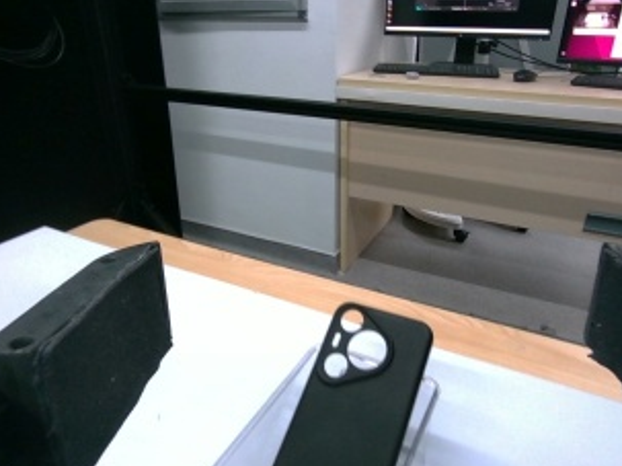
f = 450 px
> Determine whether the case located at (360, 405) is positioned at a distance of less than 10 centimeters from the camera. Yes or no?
no
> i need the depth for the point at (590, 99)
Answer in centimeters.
Looks like 114.6 centimeters.
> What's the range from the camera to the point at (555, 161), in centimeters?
It's 126.2 centimeters away.
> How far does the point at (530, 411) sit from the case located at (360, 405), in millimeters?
I'd say 171 millimeters.
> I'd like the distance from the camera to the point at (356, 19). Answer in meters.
I'd estimate 1.515 meters.
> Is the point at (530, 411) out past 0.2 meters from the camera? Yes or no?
yes
